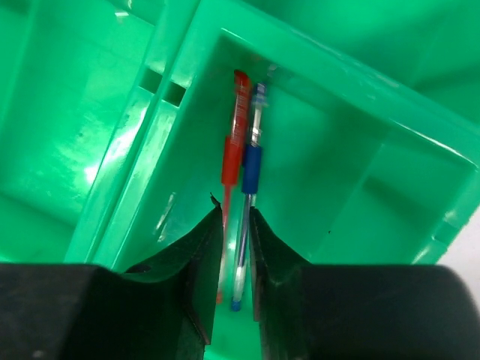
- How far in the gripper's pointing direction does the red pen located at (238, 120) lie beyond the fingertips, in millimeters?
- 40 mm along the approach axis.
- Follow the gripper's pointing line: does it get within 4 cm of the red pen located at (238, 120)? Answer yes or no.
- yes
